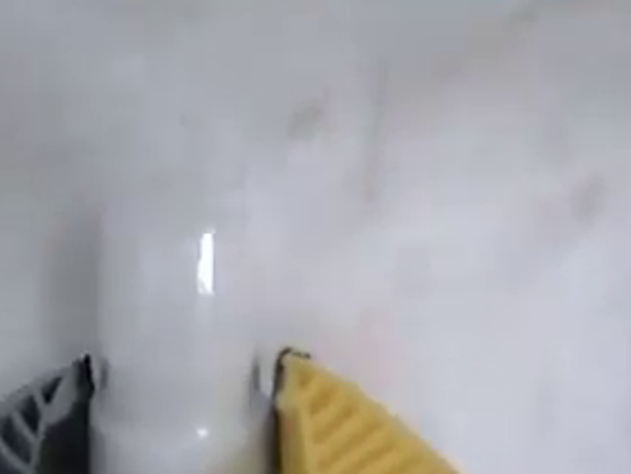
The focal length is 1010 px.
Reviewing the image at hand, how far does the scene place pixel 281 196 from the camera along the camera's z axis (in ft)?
0.408

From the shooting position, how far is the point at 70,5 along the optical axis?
0.370 feet

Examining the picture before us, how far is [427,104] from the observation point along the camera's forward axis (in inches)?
4.83

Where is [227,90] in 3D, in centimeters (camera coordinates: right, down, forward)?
(-1.0, -1.7, 11.9)

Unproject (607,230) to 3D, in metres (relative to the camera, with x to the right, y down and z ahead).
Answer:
(0.036, -0.001, 0.132)

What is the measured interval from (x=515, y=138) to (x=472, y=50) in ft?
0.041

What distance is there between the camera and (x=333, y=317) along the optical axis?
13.2cm

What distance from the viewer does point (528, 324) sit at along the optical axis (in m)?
0.136

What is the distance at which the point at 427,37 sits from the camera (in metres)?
0.120

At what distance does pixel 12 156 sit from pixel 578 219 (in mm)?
70

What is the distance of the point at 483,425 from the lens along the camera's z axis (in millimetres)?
141

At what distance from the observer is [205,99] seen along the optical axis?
0.119 m

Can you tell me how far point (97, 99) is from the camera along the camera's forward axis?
117mm

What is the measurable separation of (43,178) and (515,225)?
5.9 centimetres

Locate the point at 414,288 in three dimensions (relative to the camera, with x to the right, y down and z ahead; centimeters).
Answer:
(1.2, 0.6, 13.2)

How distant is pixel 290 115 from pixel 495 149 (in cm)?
2.5

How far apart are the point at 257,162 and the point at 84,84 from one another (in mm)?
23

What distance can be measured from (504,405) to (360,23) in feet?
0.182
